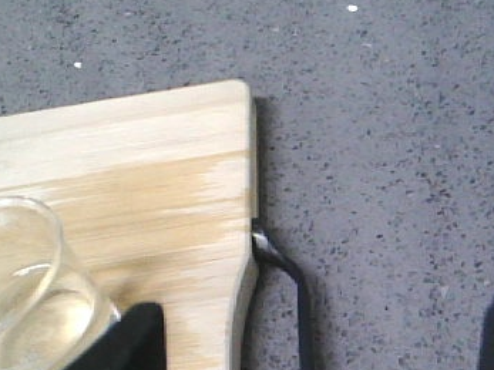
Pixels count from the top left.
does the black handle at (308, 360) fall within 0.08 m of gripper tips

no

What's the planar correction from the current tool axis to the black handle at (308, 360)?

0.007 m to the left, then 0.077 m down

